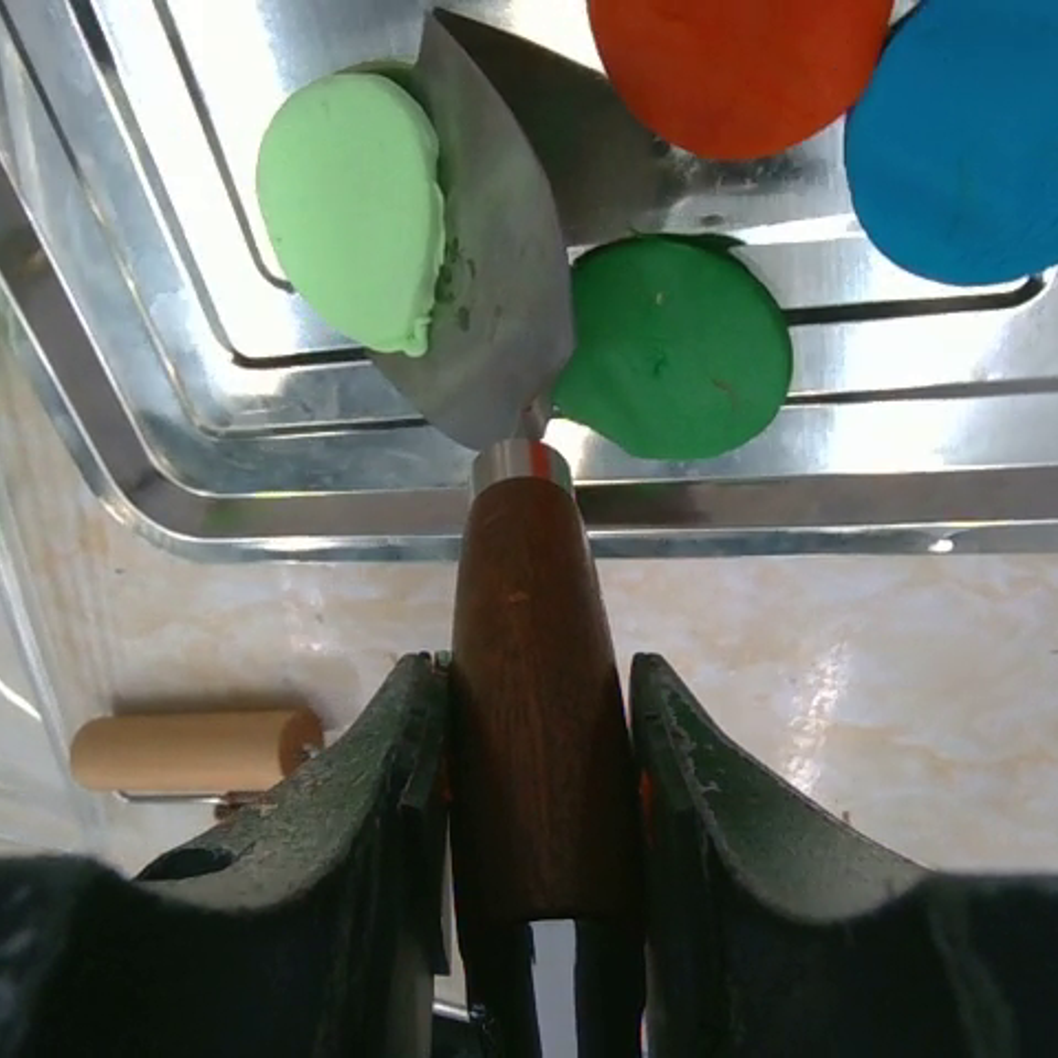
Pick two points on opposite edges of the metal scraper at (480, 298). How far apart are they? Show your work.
Real size ≈ 8.0 cm
Edge pixels: (459, 444), (508, 105)
Size in the image = √((508 - 459)² + (444 - 105)²) = 343 px
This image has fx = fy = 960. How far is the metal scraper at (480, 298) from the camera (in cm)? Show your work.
Distance = focal length × real size / size in the image = 960 × 8.0 / 343 = 22.4 cm
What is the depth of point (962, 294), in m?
0.222
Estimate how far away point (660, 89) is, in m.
0.206
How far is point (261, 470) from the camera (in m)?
0.303
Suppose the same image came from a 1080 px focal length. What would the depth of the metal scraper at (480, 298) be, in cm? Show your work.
Distance = focal length × real size / size in the image = 1080 × 8.0 / 343 = 25.2 cm
